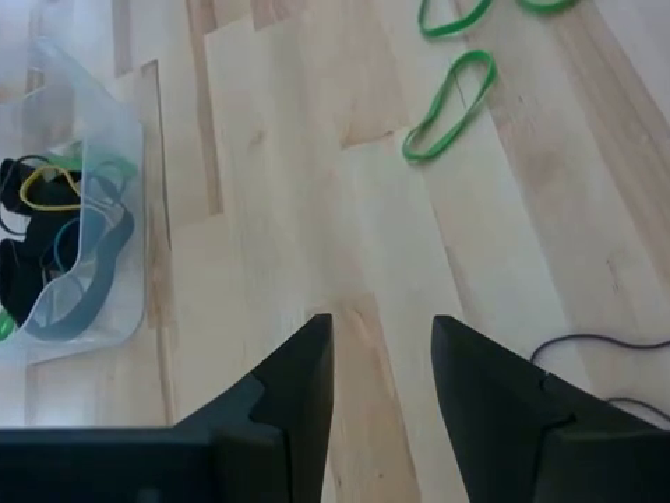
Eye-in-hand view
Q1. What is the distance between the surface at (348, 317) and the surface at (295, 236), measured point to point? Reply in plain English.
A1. Approximately 6.2 cm.

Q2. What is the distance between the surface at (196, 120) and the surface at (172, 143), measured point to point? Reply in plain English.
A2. Approximately 2.4 cm.

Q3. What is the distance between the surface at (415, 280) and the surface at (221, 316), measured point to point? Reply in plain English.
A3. Approximately 12.3 cm.

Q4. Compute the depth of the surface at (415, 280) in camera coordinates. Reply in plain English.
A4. 24.6 cm.

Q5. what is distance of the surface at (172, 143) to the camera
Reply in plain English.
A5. It's 33.6 cm away.

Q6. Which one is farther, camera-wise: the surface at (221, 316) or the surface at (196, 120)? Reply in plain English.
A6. Farther: the surface at (196, 120)

